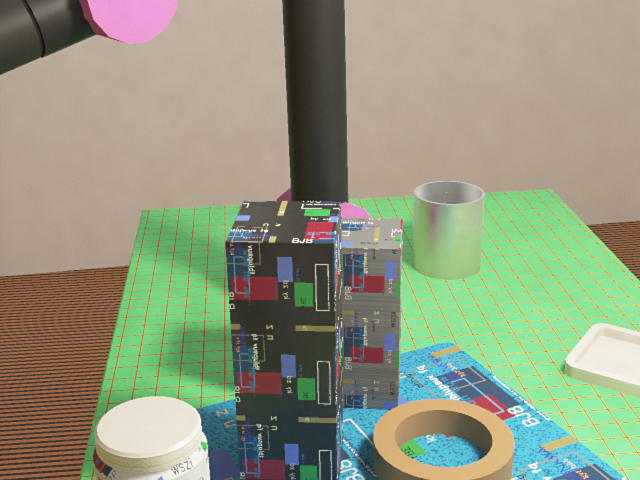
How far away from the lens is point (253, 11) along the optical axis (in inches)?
111.89

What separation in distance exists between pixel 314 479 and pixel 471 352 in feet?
0.86

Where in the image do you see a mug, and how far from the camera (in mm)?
(447, 229), 1014 mm

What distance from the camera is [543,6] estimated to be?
3.00 metres

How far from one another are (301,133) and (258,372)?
29.3cm

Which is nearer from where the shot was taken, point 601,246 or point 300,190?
point 300,190

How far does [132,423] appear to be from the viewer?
1.968 feet

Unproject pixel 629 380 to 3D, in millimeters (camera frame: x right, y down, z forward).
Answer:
(273, 124, 813)

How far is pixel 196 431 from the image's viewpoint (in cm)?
59.3

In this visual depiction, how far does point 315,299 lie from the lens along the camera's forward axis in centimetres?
62.5

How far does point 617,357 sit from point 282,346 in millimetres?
383

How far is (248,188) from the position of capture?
3060 mm

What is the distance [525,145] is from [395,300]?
99.90 inches

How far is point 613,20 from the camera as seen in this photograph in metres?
3.06

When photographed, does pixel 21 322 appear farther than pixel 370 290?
Yes

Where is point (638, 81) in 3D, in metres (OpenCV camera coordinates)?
(1.093, -0.544, 3.162)

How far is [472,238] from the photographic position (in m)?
1.03

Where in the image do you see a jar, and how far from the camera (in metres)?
(151,442), 0.580 metres

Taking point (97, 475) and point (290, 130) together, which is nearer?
point (97, 475)
